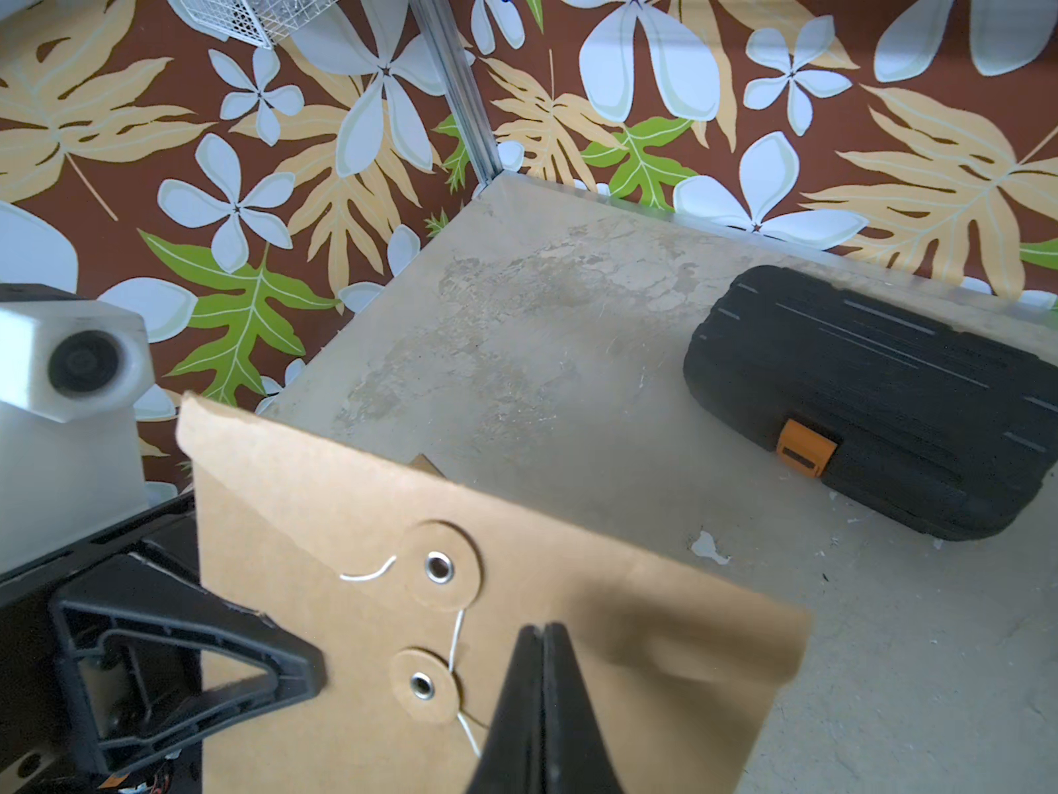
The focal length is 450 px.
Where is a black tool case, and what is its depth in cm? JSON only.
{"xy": [945, 415], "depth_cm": 32.3}
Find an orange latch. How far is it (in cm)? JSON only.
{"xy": [803, 448], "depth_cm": 35.8}
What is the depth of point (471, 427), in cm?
51.5
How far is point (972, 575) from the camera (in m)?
0.325
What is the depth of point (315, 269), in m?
0.670
